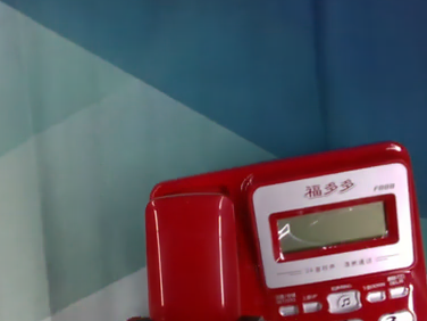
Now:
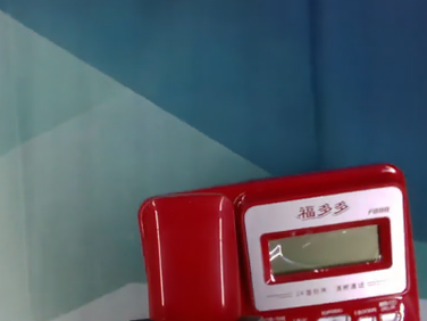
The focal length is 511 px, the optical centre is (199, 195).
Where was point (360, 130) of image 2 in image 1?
[364, 111]
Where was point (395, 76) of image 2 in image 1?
[397, 57]
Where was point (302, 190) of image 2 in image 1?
[308, 170]
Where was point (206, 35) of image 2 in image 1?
[210, 24]
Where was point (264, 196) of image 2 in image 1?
[271, 177]
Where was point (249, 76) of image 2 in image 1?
[253, 62]
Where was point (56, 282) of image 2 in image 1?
[73, 269]
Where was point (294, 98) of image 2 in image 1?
[298, 82]
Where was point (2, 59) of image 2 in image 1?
[14, 55]
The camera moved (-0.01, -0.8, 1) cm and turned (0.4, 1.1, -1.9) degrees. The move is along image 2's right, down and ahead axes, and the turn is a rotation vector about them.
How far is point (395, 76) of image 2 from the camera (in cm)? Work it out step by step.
Same point in image 1: (397, 57)
Lens distortion: small
Corrected for the turn = (397, 57) rotated by (-0.4, -1.1, 1.9) degrees = (390, 68)
Disparity in y = 68 - 76 = -8 px, too small to triangulate
Depth ≈ 36.5 cm
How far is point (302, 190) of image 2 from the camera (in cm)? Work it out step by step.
Same point in image 1: (308, 170)
Lens distortion: small
Corrected for the turn = (308, 170) rotated by (-0.4, -1.1, 1.9) degrees = (298, 177)
Disparity in y = 177 - 190 = -13 px
Pixels from centre = 177 - 195 = -18 px
Depth = (focal length × move down - pixels from centre × move ahead) / disparity = (511 × (-0.8) - (-18) × 1) / (-13) = (-408.8 - (-18)) / (-13) = -390.8 / (-13) = 30.1 cm
